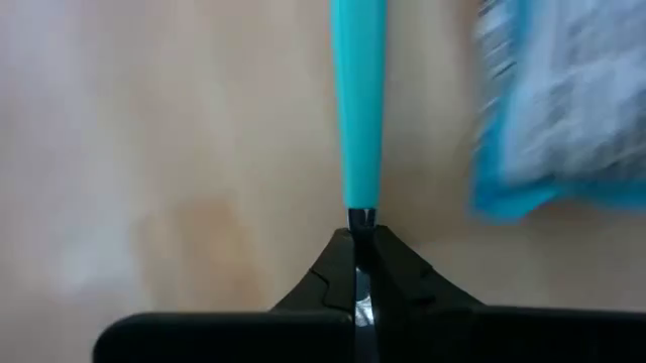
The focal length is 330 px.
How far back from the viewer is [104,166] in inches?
4.76

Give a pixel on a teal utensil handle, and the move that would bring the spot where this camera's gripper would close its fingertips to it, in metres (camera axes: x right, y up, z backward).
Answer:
(358, 101), offset (0.000, 0.044, 0.013)

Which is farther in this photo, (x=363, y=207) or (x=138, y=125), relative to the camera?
(x=138, y=125)

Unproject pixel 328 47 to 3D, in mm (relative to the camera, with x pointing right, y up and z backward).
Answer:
(1, 47, -112)

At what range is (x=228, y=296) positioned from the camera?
117 mm

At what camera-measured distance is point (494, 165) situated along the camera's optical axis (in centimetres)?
8.0

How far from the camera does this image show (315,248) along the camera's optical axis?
0.371 ft

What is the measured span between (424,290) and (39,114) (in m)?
0.15

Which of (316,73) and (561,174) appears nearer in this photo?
(561,174)

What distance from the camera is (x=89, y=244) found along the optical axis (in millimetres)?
122

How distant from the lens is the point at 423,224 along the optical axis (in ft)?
0.36

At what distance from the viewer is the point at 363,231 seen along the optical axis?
0.10m

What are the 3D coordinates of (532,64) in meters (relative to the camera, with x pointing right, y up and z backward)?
(0.048, 0.028, -0.075)

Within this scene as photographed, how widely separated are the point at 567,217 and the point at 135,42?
161mm

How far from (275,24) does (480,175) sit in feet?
0.28

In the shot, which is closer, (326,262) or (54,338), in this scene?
(326,262)

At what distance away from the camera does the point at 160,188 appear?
0.390 ft

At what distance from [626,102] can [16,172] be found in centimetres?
18.9
